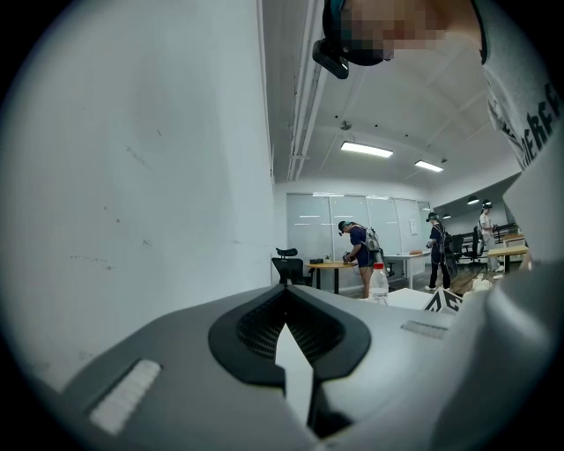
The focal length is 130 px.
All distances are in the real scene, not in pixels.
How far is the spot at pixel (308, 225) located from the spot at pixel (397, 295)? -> about 2.52 m
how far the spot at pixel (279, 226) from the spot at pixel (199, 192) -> about 2.73 m
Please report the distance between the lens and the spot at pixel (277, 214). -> about 2.99 m
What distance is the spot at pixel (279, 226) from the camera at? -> about 2.94 m
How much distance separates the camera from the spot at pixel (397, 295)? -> about 0.50 m
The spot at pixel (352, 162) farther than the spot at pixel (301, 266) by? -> about 1.40 m
